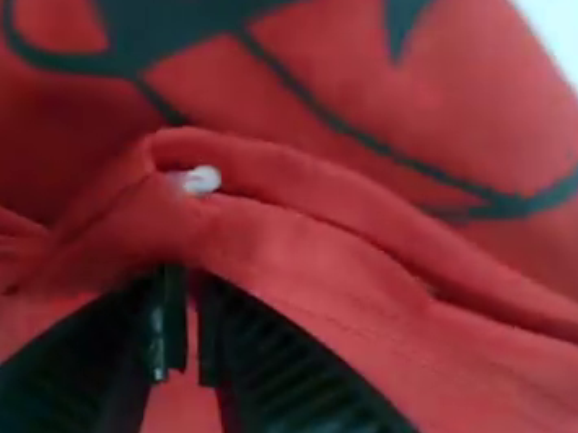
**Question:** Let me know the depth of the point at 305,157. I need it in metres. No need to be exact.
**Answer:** Roughly 0.14 m

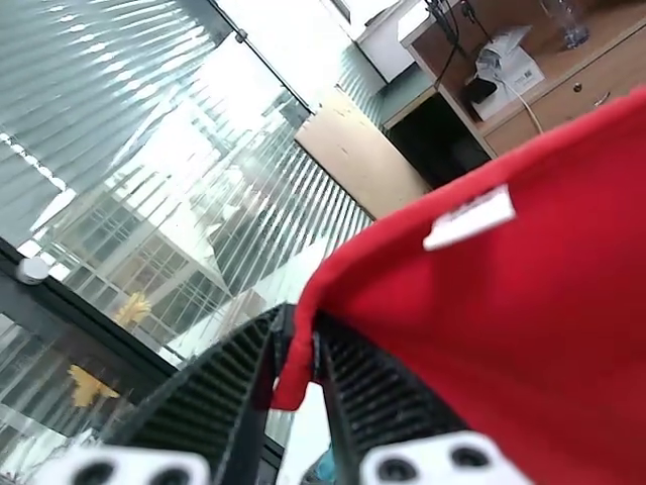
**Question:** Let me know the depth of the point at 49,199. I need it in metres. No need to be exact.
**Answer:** Roughly 1.01 m

